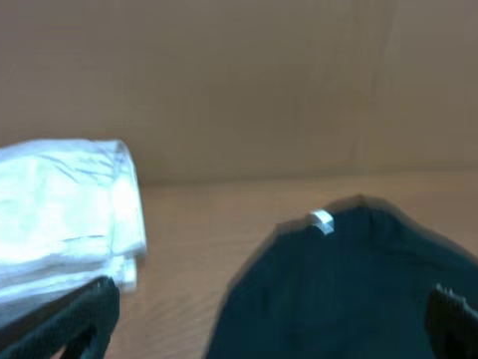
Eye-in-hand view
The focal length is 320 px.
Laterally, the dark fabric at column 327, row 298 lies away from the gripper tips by 7.0 cm right.
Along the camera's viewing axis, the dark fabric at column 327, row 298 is 42.3 cm out.
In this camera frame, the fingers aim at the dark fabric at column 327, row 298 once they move down.
